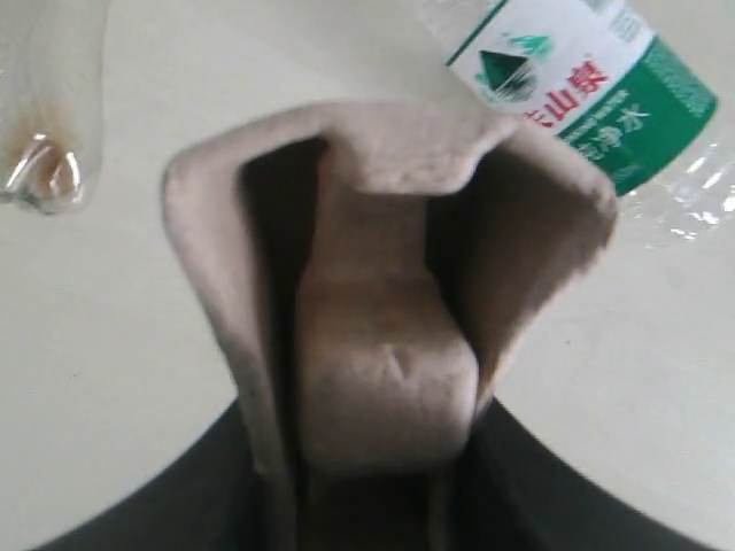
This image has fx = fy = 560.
Please determine how far apart the spot at pixel (x=213, y=71) and the spot at pixel (x=139, y=289) are. Measure in cm. Answer in a sentence. -> The real-world distance between the spot at pixel (x=213, y=71) and the spot at pixel (x=139, y=289) is approximately 10.2 centimetres.
how far away is the spot at pixel (x=21, y=443) from the camera in this shot
Measure in cm. Answer in a sentence. -> The spot at pixel (x=21, y=443) has a depth from the camera of 23.7 centimetres.
Less than 20 centimetres between the lens and the spot at pixel (x=239, y=475)? -> yes
